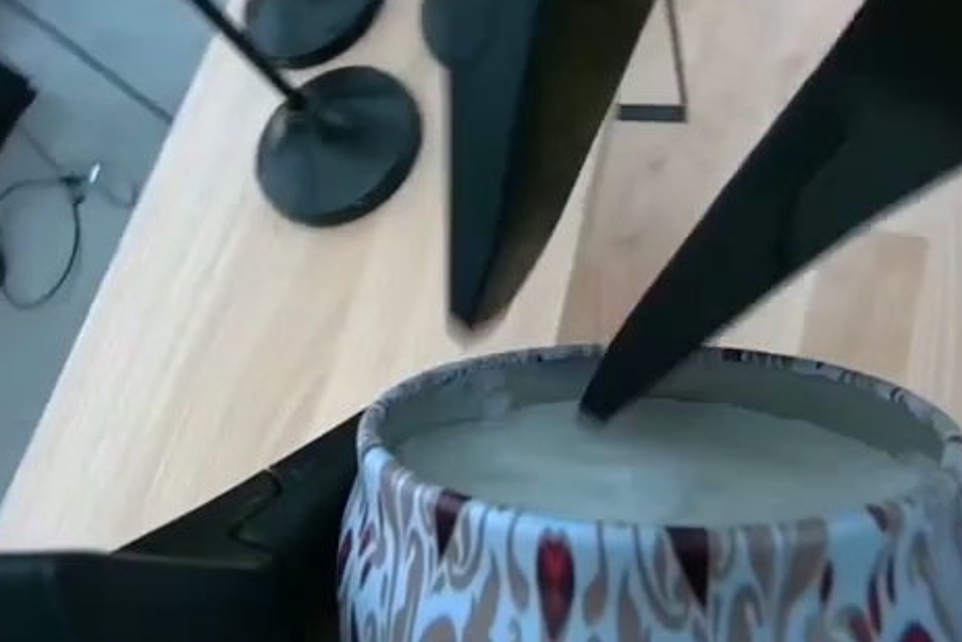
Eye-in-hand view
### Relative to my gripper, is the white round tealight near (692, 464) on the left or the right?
right

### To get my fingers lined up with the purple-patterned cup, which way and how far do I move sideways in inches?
0.6 left

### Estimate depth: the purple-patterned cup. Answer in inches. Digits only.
2.3

